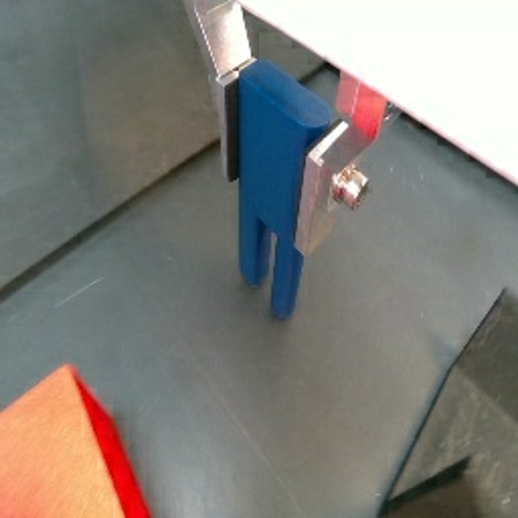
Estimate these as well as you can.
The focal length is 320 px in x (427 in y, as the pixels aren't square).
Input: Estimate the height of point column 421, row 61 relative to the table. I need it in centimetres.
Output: Around 13.7 cm.
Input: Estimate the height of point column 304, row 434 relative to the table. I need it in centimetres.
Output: Around 0.0 cm.
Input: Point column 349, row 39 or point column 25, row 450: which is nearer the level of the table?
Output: Point column 25, row 450.
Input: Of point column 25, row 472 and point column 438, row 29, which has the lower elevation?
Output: Point column 25, row 472.
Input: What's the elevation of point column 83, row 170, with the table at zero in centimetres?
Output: Around 2.7 cm.
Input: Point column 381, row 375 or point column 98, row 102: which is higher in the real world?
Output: Point column 98, row 102.
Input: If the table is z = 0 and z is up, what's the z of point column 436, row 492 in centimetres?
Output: Around 5.7 cm.
